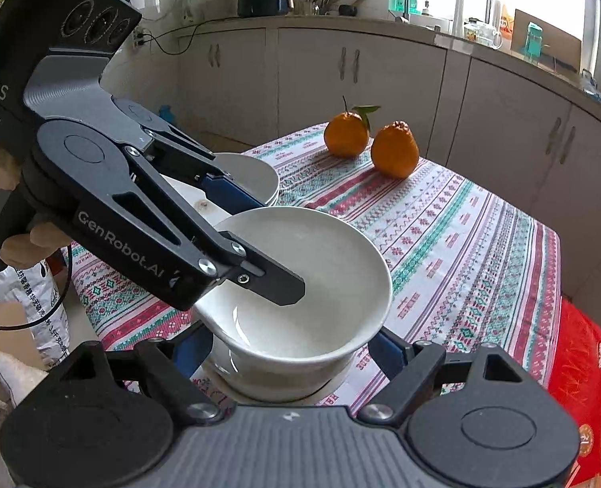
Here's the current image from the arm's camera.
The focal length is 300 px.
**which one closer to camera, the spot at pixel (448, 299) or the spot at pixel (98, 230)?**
The spot at pixel (98, 230) is nearer the lens.

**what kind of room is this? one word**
Kitchen

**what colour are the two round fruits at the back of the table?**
Orange

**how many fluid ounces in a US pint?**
16 US fluid ounces

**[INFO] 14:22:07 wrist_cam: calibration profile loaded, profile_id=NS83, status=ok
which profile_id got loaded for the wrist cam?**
NS83

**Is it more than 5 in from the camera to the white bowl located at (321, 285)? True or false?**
true

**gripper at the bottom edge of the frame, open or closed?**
Open, jaws spread apart

